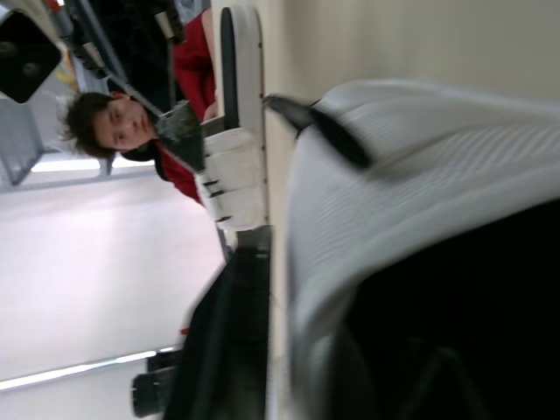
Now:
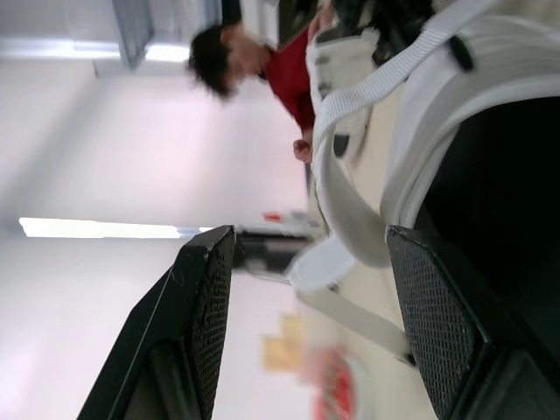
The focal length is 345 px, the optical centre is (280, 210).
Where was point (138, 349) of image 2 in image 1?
on the gripper
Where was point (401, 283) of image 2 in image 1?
on the gripper
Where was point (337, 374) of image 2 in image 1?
out of view
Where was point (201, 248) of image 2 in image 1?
on the gripper
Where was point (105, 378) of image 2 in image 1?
on the gripper
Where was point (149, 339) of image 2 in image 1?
on the gripper
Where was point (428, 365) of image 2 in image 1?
on the gripper
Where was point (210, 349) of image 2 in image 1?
on the gripper
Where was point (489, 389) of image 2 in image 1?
on the gripper
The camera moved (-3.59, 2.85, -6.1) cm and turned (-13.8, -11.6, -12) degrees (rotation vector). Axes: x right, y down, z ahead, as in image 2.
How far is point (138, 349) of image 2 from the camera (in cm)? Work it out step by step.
Match in image 1: it moves with the camera, so can't triangulate
Depth: about 5.7 cm
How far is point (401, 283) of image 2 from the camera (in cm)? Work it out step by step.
Match in image 1: it moves with the camera, so can't triangulate
Depth: about 9.4 cm
